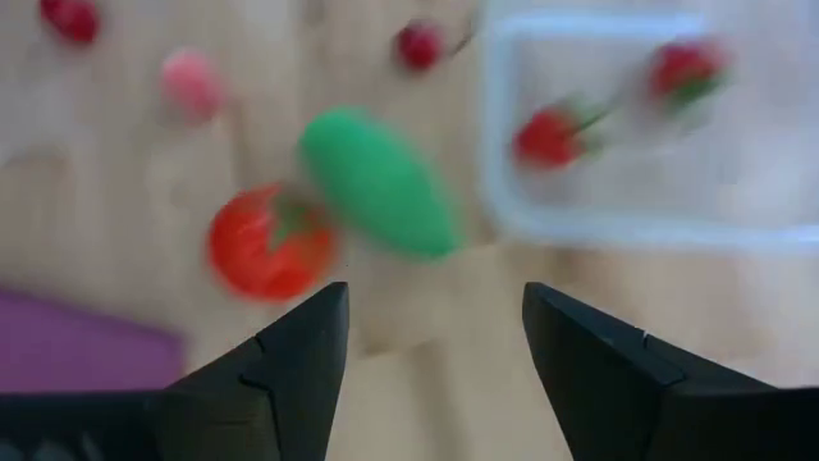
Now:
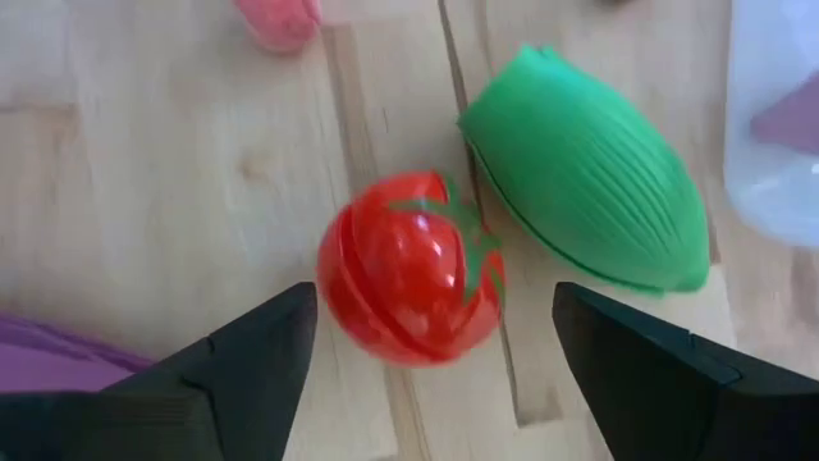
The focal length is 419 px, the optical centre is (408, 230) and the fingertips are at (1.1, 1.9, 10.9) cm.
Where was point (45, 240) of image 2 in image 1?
[42, 240]
